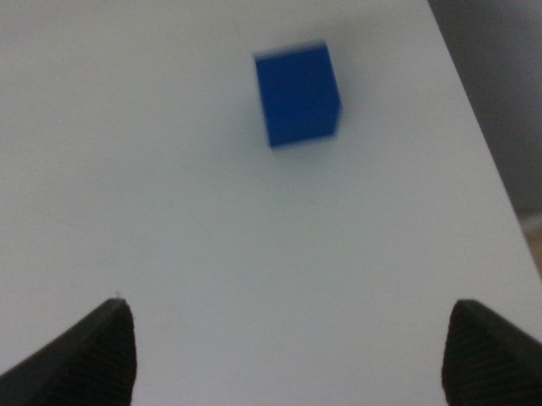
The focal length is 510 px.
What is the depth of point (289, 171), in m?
0.36
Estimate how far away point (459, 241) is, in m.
0.34
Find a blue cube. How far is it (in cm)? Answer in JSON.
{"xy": [297, 80], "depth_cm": 33.0}
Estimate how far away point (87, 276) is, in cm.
35.1
